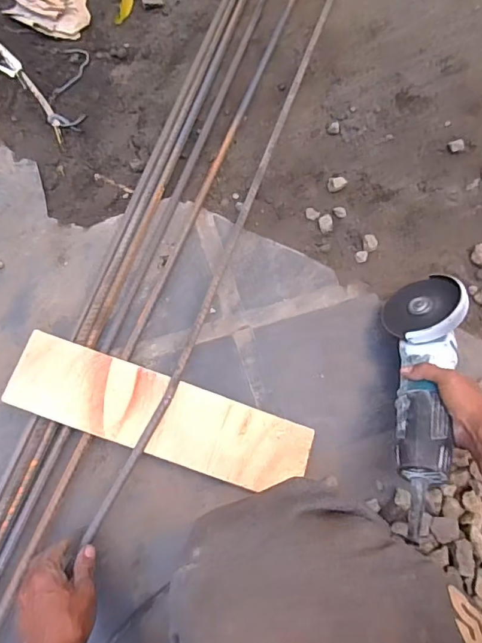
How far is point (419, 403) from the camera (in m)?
0.556
